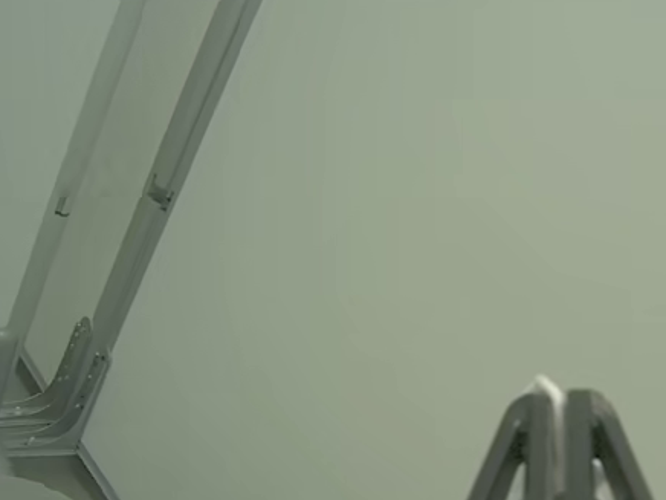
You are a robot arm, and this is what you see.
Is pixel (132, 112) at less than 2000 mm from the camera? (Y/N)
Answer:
Y
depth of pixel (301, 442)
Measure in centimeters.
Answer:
84.8 cm
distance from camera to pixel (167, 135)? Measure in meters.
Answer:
1.004 m
